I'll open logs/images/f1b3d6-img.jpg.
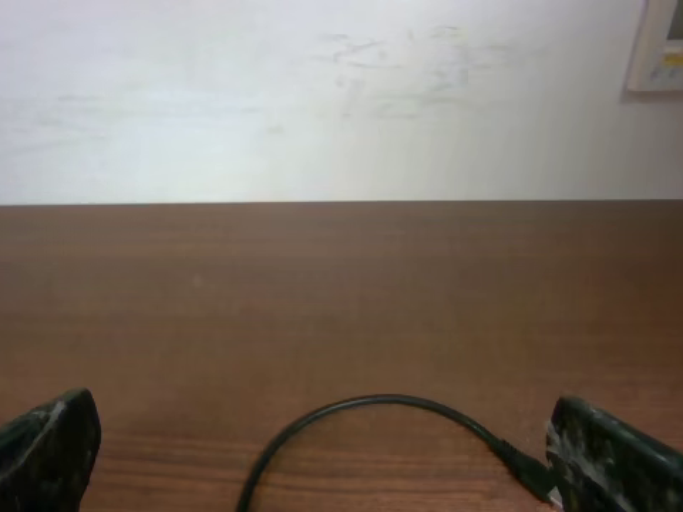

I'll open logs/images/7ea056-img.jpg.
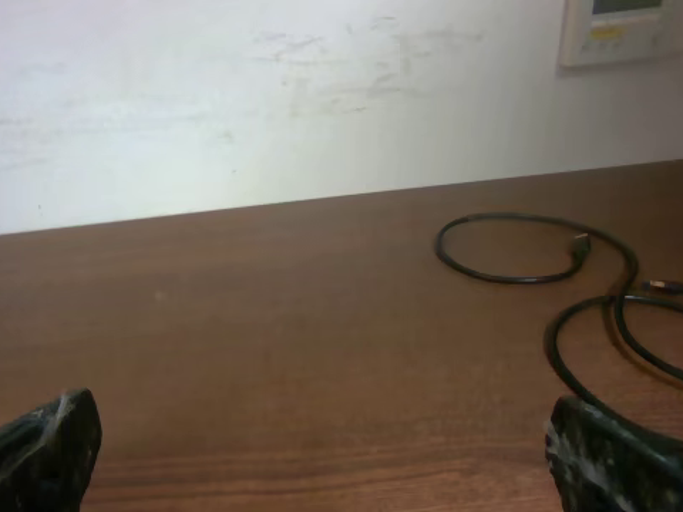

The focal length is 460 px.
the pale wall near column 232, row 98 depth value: 0.557 metres
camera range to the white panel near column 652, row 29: 0.553 metres
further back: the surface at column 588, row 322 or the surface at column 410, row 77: The surface at column 410, row 77
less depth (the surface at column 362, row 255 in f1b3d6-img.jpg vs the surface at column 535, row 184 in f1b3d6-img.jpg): The surface at column 362, row 255 in f1b3d6-img.jpg
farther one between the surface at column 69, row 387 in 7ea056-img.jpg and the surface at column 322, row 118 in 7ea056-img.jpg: The surface at column 322, row 118 in 7ea056-img.jpg
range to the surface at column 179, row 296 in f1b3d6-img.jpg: 0.443 metres
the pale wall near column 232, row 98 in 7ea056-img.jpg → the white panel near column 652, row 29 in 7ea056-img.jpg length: 0.507 metres
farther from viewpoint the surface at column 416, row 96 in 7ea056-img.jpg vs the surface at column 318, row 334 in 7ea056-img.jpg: The surface at column 416, row 96 in 7ea056-img.jpg
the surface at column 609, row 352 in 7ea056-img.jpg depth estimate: 0.343 metres
